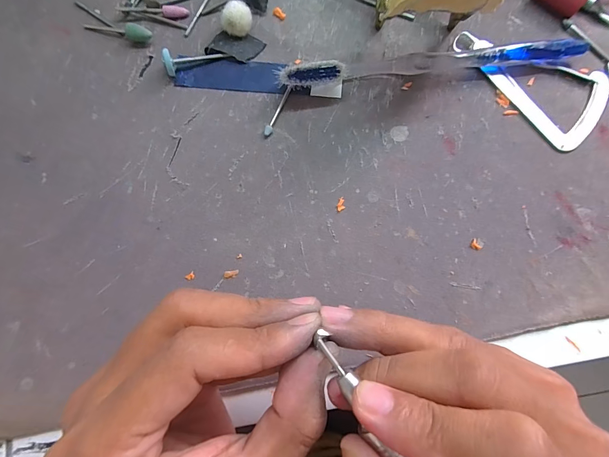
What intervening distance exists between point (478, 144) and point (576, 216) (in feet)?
0.225

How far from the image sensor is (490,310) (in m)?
0.176

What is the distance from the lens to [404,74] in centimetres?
20.4

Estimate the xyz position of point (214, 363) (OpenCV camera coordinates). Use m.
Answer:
(-0.027, 0.041, 0.098)

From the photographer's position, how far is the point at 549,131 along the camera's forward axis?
0.647 feet

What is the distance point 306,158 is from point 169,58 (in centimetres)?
10.0

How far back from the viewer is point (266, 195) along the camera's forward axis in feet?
0.615

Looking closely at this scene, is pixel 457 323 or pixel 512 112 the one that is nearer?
pixel 457 323

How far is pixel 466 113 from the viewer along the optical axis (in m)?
0.201

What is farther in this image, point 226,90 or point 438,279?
point 226,90

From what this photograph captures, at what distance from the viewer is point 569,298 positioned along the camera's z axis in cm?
17.7

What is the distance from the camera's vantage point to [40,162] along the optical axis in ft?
0.619

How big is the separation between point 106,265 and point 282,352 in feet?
0.413

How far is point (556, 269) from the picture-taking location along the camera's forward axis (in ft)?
0.593

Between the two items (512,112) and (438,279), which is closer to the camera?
(438,279)

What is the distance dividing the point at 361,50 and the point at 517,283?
0.169 meters

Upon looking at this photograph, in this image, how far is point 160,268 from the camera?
178 millimetres

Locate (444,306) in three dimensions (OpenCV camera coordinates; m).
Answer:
(0.076, 0.042, 0.177)

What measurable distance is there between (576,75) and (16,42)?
1.163ft

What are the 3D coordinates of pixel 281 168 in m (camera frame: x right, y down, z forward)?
(-0.014, -0.036, 0.191)

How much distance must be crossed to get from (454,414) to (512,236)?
130 millimetres
